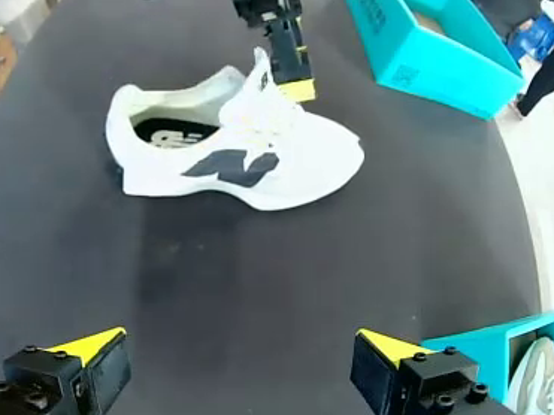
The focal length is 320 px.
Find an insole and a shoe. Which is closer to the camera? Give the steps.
Insole: at (166, 133), depth: about 33.5 cm
Shoe: at (229, 133), depth: about 27.8 cm
Comparison: 27.8 < 33.5
Closer: shoe
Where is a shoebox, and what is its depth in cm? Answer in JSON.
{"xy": [432, 47], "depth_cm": 36.4}
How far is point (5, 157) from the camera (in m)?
0.345
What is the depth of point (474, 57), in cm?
35.6
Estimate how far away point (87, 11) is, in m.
0.470
